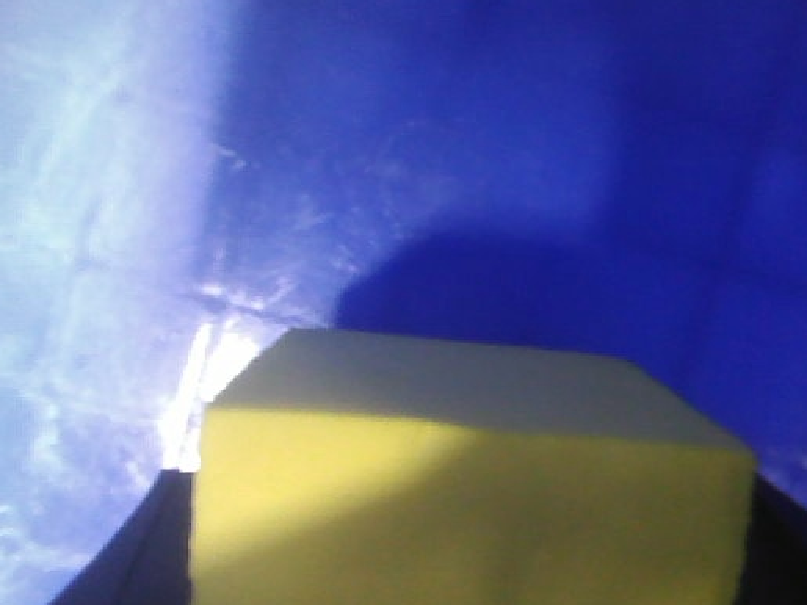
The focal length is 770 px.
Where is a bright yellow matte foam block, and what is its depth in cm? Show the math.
Position in the image: (467, 539)
Opposite edges: (193, 521), (748, 521)
Apparent span = 748 - 193 = 555 px
Real span ≈ 5.7 cm
Depth = focal length × real span / apparent span = 770 × 5.7 / 555 = 7.9 cm
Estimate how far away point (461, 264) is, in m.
0.14
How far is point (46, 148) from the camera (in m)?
0.14
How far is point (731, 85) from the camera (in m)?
0.15
